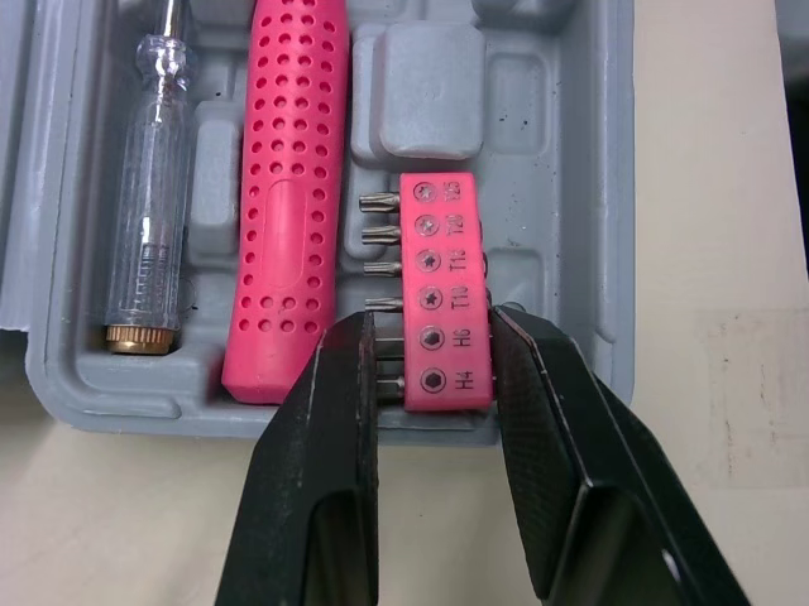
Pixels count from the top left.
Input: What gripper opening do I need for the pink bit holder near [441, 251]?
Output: Around 16 mm.
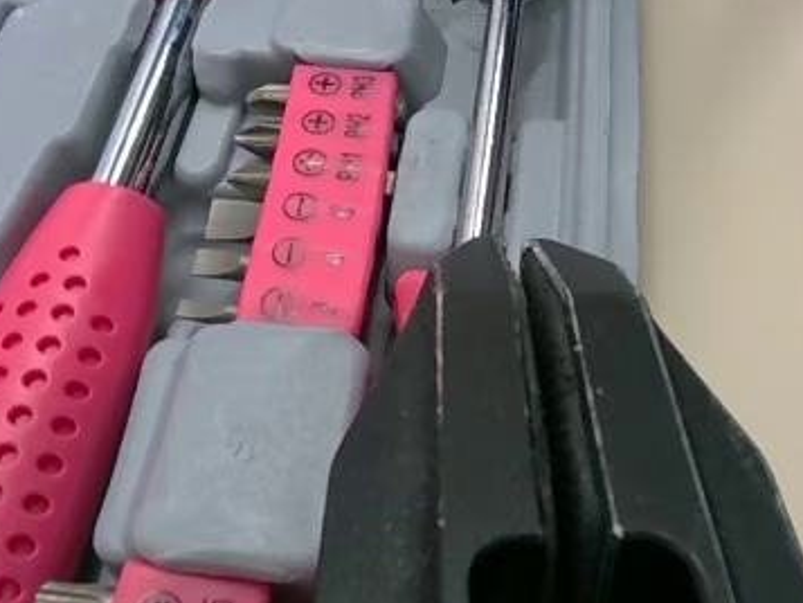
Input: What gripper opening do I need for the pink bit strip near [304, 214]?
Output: Around 16 mm.
